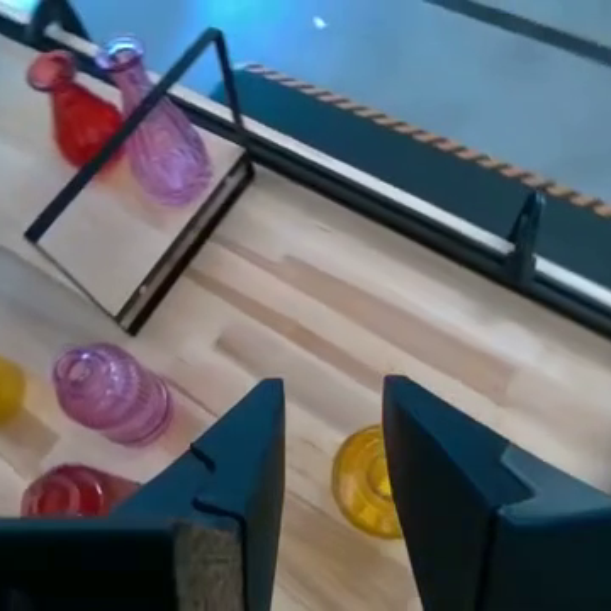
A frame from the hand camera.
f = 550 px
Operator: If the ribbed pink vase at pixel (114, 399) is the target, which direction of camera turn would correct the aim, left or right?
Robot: left
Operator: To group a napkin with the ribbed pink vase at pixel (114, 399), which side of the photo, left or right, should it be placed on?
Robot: left
